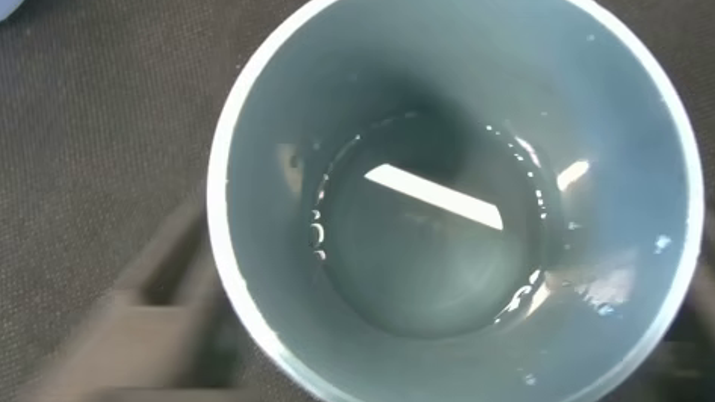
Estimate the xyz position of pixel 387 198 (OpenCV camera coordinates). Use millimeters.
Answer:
(10, -1, 159)

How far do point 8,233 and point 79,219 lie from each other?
0.024m

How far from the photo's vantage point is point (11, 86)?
7.37 inches

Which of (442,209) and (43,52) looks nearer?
(442,209)

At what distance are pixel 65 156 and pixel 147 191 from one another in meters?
0.033

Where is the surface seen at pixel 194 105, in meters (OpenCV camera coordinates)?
(-0.058, -0.035, 0.180)

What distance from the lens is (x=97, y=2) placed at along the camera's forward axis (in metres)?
0.190

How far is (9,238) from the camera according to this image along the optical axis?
0.179m

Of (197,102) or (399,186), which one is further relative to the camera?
(197,102)

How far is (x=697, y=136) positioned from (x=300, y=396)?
0.541ft

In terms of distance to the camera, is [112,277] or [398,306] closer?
[398,306]

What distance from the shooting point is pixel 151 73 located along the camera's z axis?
0.602 feet

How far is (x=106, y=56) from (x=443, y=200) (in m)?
0.134

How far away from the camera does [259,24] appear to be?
18.3 centimetres

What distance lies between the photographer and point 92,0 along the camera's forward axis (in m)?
0.190

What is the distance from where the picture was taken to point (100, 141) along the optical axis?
0.594 feet

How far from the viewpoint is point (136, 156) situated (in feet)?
0.588

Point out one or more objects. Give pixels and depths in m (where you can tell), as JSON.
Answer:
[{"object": "tumbler", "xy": [460, 204], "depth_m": 0.157}, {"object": "water", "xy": [436, 242]}]
